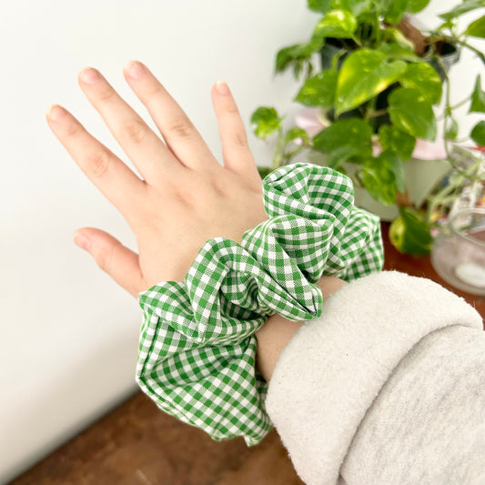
Q1. In three-dimensional space, how far apart are the green gingham scrunchie at pixel x=246, y=298 and the point at x=360, y=374? In m, please. Round it. Reply in plain English.
A1. Straight line: 0.08m.

Q2. what is distance of the point at x=52, y=309 to the camera
In m, please. Round it. Reply in plain English.
A2. Maybe 0.53m.

Q3. Is the distance from the camera to the point at x=360, y=374 smaller than the distance from the camera to the point at x=158, y=186? True or false?
A3. True.

Q4. How far from the camera would you say the green gingham scrunchie at pixel x=246, y=298 is? In m, please. Round it. Reply in plain English.
A4. Depth: 0.39m.

Q5. Estimate depth: the point at x=325, y=309. In m, please. Round it. Reply in plain English.
A5. That's 0.38m.

Q6. Let me check the distance from the point at x=52, y=309 to the point at x=325, y=309. In m, please. Round it. Reply in plain English.
A6. Looks like 0.23m.

